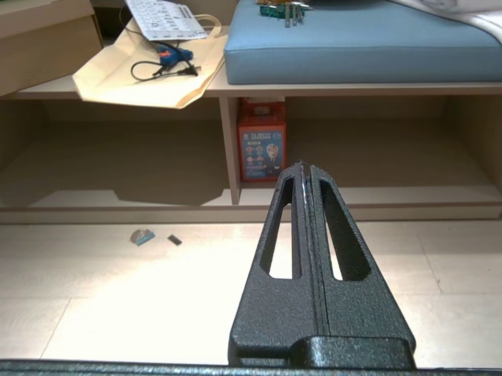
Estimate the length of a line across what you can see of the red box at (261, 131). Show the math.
Physical size ≈ 23.2 cm
Edges: (261, 103), (263, 180)
Size in the image = √((263 − 261)² + (180 − 103)²) = 77 px
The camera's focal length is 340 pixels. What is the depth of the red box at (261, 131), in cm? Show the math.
Depth = focal length × physical size ÷ size in the image = 340 × 23.2 ÷ 77 = 102.4 cm
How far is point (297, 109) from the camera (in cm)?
132.6
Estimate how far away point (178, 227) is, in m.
1.01
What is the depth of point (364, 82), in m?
0.77
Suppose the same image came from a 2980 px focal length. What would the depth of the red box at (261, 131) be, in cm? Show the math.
Depth = focal length × physical size ÷ size in the image = 2980 × 23.2 ÷ 77 = 897.9 cm
